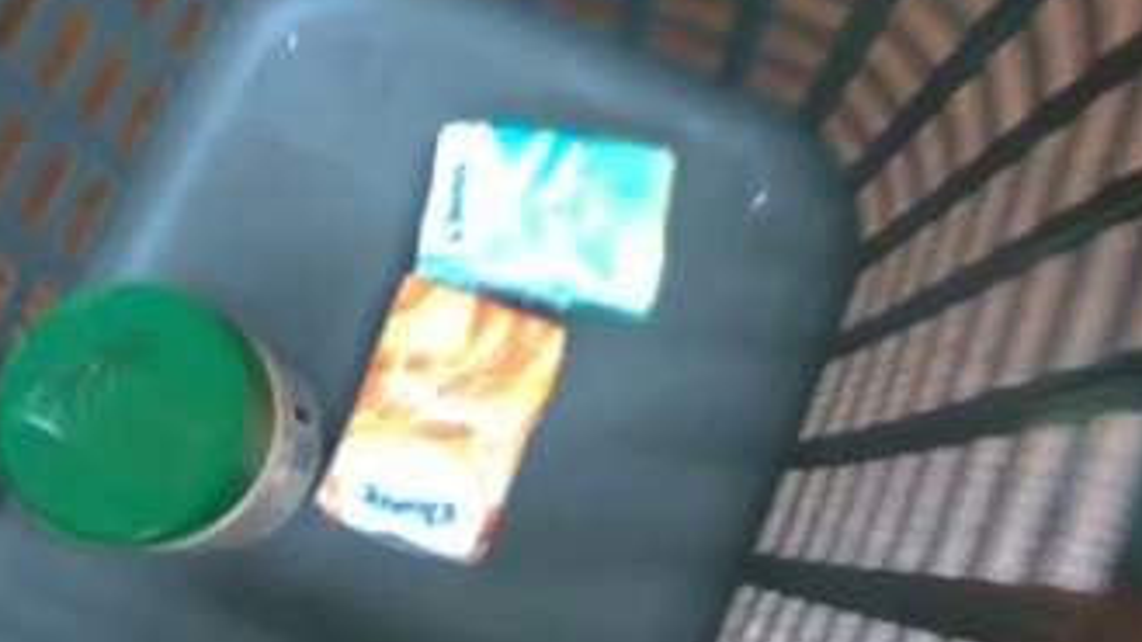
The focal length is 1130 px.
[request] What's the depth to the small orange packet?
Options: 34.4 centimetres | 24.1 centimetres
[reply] 34.4 centimetres
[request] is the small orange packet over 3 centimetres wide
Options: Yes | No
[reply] Yes
